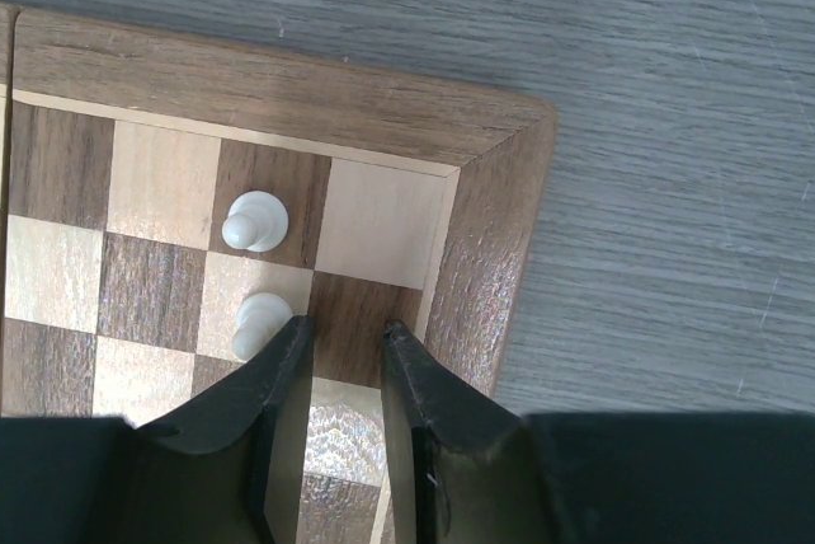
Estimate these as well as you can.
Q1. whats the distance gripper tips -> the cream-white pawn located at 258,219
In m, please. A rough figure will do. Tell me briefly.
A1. That's about 0.04 m.

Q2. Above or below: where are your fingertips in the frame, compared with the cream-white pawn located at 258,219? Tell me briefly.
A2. In the frame, the fingertips are below the cream-white pawn located at 258,219.

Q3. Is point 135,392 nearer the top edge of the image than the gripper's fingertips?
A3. No.

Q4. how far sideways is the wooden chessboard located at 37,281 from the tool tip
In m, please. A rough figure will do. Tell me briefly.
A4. About 0.09 m left.

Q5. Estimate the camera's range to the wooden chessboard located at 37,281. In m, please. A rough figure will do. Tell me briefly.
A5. It's roughly 0.16 m from the lens.

